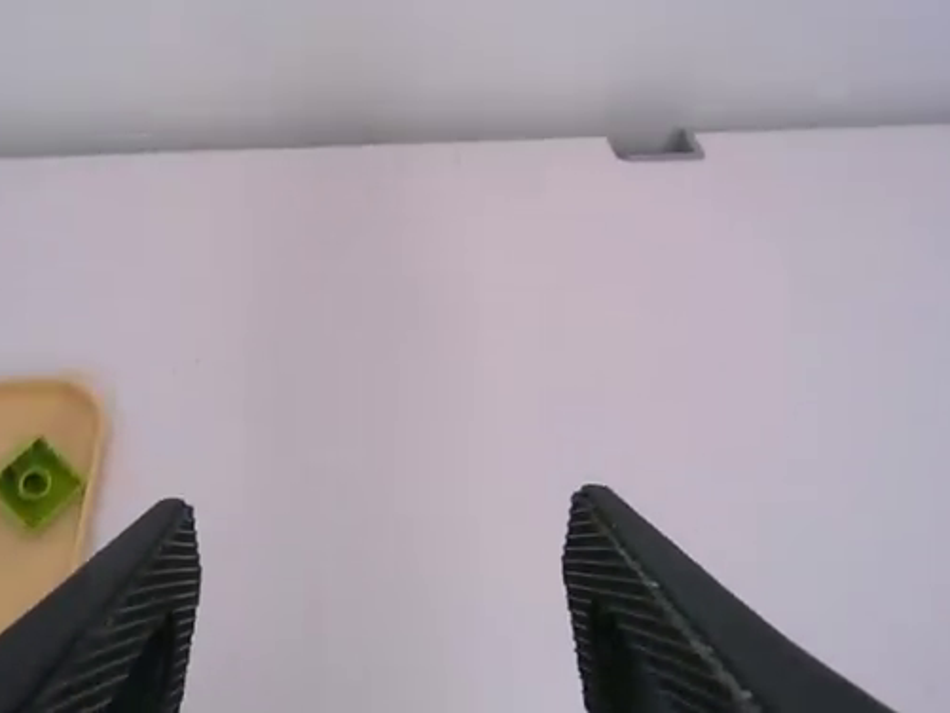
[request] What lateral offset separates the green square block from the gripper's fingertips?
[reply] Left: 155 mm
[request] Tell me the distance from the viewpoint to the green square block.
[reply] 337 mm
